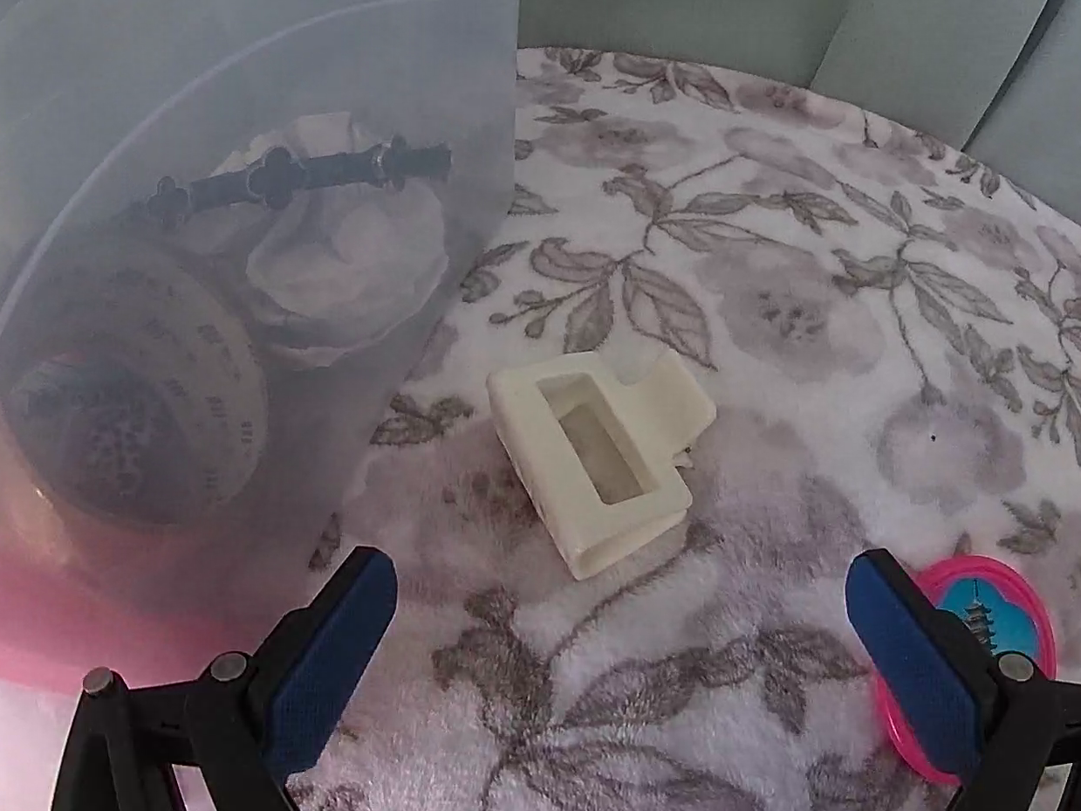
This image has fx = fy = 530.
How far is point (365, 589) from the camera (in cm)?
9.0
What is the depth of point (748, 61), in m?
0.275
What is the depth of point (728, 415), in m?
0.163
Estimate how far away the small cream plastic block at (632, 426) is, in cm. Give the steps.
Actual span ≈ 4.9 cm
Endpoints: (523, 484), (702, 390)
Apparent span = √((702 − 523)² + (484 − 390)²) = 202 px
Depth = focal length × actual span / apparent span = 530 × 4.9 / 202 = 12.9 cm
